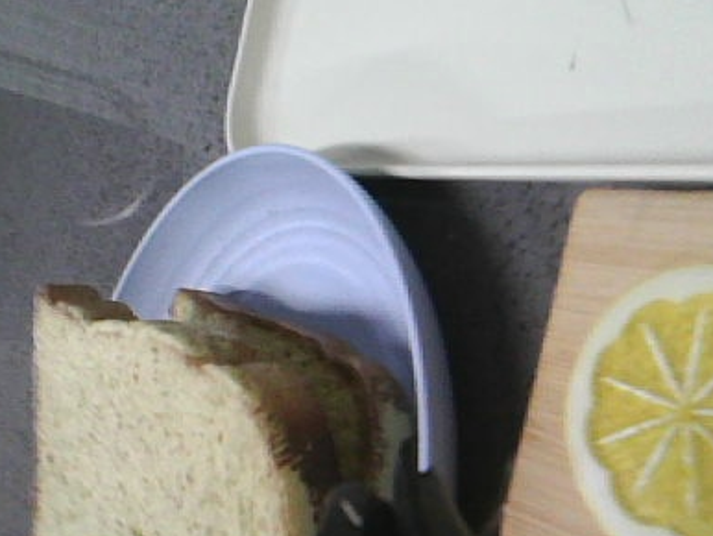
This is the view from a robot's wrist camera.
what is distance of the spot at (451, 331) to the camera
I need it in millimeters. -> About 253 mm from the camera.
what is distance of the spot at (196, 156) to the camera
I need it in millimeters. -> About 410 mm from the camera.
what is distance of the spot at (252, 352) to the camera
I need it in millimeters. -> About 263 mm from the camera.
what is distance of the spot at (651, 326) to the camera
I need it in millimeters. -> About 180 mm from the camera.
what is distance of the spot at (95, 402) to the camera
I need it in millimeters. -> About 273 mm from the camera.
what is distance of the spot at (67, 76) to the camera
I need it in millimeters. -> About 577 mm from the camera.
